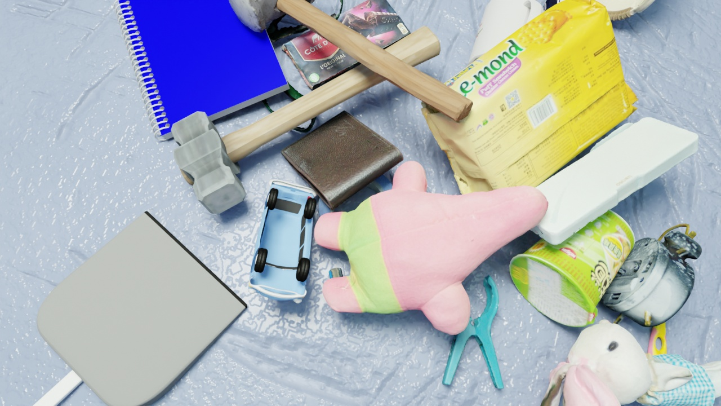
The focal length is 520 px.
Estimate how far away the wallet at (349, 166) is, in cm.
59.0
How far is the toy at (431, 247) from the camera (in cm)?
52.1
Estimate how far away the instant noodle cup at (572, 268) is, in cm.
55.8
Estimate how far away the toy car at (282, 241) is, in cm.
54.5
